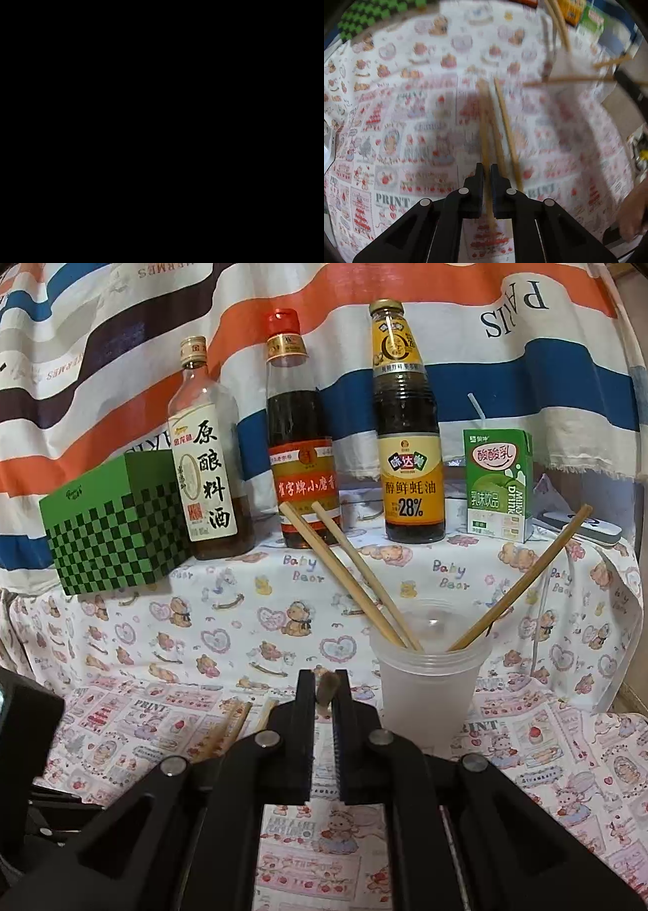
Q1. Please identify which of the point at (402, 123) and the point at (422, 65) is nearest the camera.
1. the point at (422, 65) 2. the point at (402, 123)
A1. 2.

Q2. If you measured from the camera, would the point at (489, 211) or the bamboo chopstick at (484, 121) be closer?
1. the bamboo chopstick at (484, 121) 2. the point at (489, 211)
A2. 2.

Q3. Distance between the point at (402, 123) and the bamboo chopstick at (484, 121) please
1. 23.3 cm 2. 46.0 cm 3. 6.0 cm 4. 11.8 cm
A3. 4.

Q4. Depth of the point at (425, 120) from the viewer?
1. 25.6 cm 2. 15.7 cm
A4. 2.

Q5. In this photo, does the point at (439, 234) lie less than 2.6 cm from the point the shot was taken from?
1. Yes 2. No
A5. 2.

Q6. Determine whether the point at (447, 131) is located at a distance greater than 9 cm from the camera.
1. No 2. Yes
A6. 2.

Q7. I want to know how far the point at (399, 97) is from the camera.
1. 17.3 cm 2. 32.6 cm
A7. 1.

